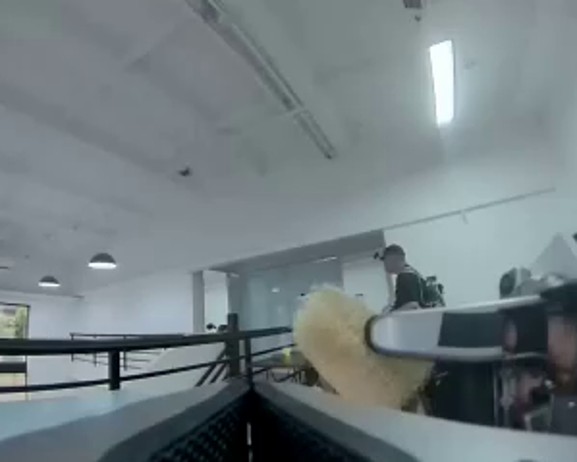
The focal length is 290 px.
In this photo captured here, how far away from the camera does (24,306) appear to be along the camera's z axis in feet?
14.62

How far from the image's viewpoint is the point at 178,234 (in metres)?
5.32

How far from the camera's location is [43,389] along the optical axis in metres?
0.98

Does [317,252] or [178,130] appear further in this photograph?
[317,252]

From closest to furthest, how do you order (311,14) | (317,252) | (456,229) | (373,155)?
1. (311,14)
2. (456,229)
3. (373,155)
4. (317,252)

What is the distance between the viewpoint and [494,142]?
3.51 m

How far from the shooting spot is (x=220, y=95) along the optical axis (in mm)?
3162

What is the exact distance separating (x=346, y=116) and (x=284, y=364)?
301.2 cm

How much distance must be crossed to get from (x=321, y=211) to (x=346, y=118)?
1347 mm

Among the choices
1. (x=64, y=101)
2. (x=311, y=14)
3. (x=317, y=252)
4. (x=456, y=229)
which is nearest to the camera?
(x=311, y=14)

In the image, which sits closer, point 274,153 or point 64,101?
point 64,101

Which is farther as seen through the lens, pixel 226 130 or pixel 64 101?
pixel 226 130

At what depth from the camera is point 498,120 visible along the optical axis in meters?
3.53

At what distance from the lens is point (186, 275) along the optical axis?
5.20m

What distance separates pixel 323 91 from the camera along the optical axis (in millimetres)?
3172

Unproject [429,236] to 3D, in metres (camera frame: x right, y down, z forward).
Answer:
(1.829, 0.070, 3.706)

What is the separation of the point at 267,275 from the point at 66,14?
17.635 feet

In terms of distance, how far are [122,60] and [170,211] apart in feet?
11.16

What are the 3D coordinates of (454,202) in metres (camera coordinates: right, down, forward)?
(2.143, -0.374, 3.615)

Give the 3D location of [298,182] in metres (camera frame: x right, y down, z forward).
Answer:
(0.155, -0.746, 4.524)

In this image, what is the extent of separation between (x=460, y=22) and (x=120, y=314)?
723.9 cm

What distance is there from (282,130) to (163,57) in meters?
1.85

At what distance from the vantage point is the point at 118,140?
3.55m
